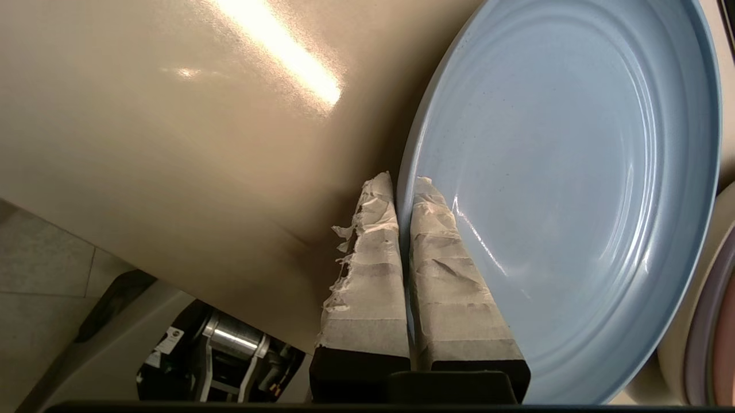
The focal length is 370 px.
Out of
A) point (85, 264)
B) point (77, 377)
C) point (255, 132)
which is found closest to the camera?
point (255, 132)

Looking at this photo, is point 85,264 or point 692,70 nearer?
point 692,70

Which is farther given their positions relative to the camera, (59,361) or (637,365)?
(59,361)

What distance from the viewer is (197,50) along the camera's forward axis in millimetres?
110

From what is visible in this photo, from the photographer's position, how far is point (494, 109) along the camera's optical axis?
6.01 inches

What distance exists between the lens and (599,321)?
7.70 inches

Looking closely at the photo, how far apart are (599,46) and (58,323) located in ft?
3.81

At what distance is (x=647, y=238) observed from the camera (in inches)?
7.86

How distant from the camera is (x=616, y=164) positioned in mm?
189

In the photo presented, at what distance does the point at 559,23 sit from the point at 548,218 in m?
0.09

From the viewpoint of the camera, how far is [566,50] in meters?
0.16

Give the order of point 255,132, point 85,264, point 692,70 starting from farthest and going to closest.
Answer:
1. point 85,264
2. point 692,70
3. point 255,132

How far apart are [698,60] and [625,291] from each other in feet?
0.38

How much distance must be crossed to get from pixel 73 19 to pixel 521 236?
0.18 metres

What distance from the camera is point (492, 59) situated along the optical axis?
0.14 m

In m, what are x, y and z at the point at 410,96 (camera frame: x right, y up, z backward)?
(0.016, 0.045, -0.143)

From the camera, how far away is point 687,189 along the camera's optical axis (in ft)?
0.63

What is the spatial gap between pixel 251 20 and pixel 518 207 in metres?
0.13

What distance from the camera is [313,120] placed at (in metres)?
0.13

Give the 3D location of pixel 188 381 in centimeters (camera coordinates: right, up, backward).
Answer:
(-39.7, -37.3, -81.6)

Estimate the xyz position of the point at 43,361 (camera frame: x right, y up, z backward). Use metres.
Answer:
(-0.783, -0.359, -0.893)

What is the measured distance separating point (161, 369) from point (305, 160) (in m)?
0.90

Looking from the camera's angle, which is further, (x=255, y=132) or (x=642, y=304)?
(x=642, y=304)
